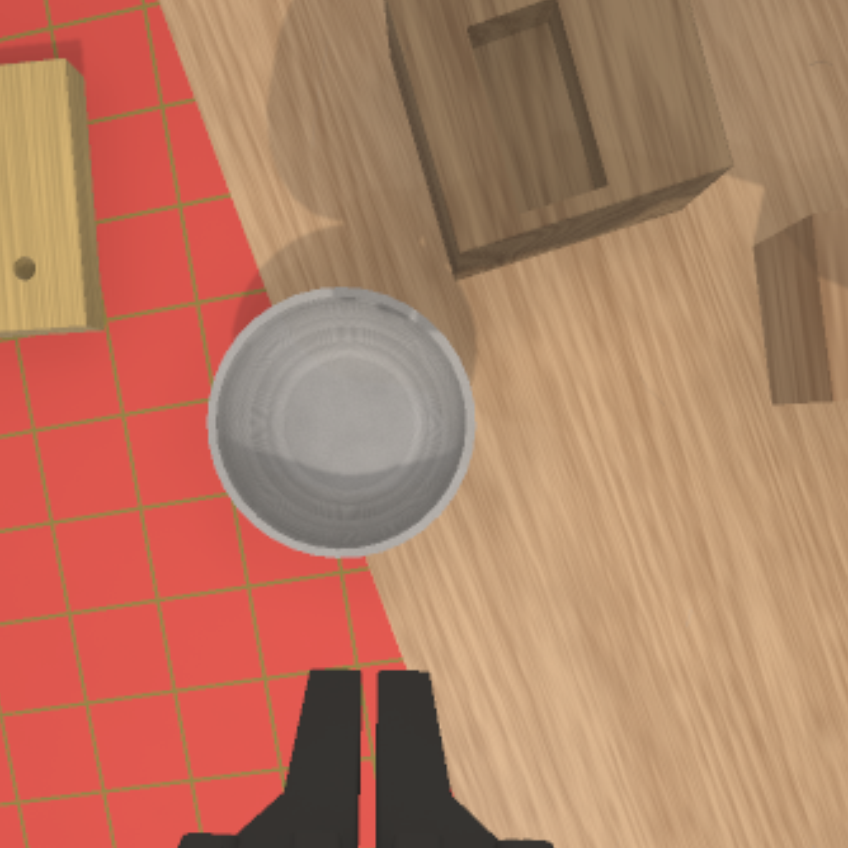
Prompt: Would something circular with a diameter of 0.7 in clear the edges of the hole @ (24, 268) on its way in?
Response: Nope

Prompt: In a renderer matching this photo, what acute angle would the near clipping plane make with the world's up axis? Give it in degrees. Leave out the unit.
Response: 90

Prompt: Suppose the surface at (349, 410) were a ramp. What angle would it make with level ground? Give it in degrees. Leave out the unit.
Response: 0

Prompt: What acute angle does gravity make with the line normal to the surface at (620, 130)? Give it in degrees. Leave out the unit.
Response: 0

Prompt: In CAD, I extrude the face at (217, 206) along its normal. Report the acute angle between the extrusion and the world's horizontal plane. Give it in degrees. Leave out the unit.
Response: 90

